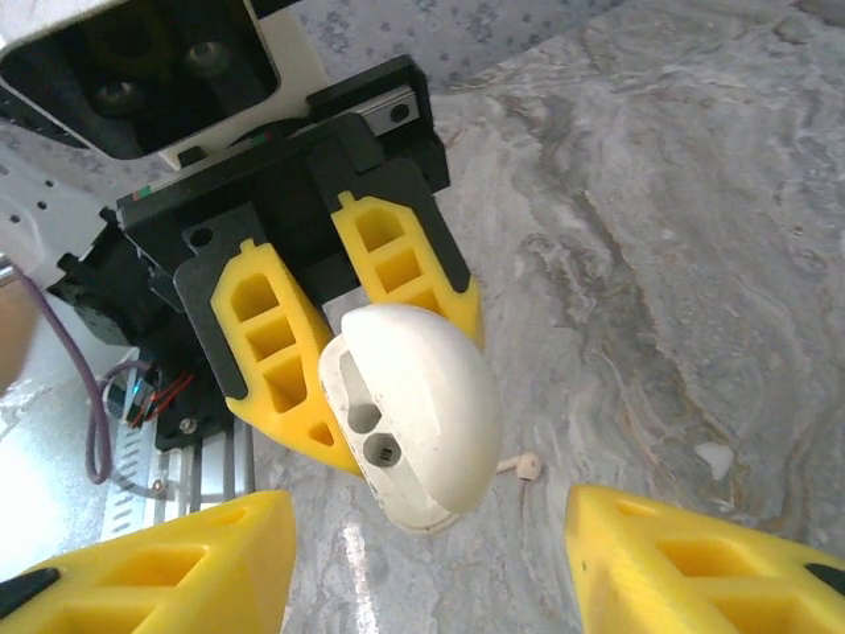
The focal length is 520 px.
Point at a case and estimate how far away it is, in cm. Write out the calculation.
Position in the image: (423, 410)
Endpoints: (368, 306), (470, 510)
Size in pixels = √((470 - 368)² + (510 - 306)²) = 228 px
True size ≈ 4.3 cm
Distance from the camera = focal length × true size / size in pixels = 520 × 4.3 / 228 = 9.8 cm
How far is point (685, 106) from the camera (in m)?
0.478
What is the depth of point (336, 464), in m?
0.119
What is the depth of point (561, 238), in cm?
43.1
